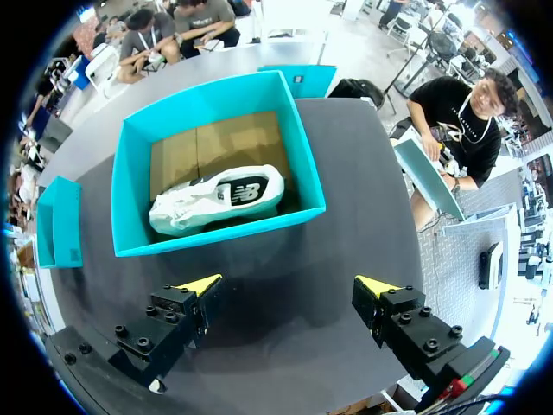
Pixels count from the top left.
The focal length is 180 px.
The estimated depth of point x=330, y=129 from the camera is 43.6cm.
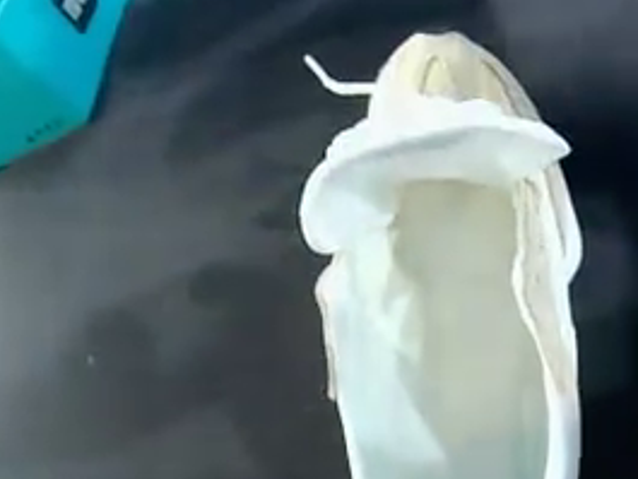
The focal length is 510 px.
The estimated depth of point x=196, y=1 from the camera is 44.9cm.
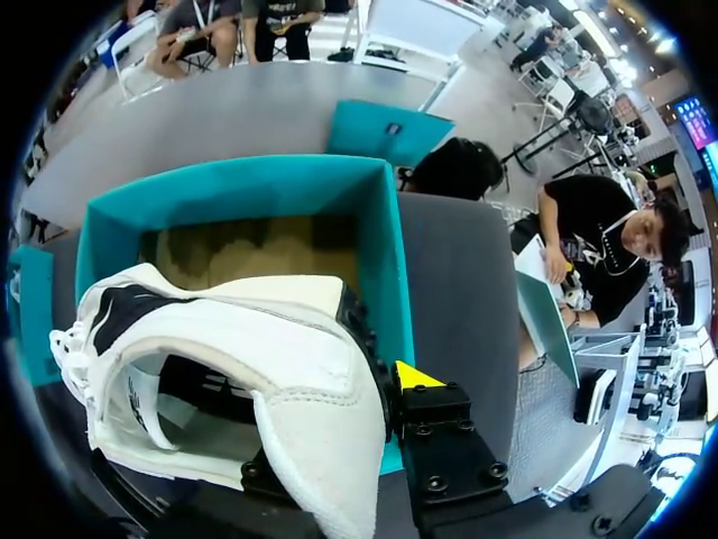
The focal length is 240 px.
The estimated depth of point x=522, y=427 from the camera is 134.4cm.
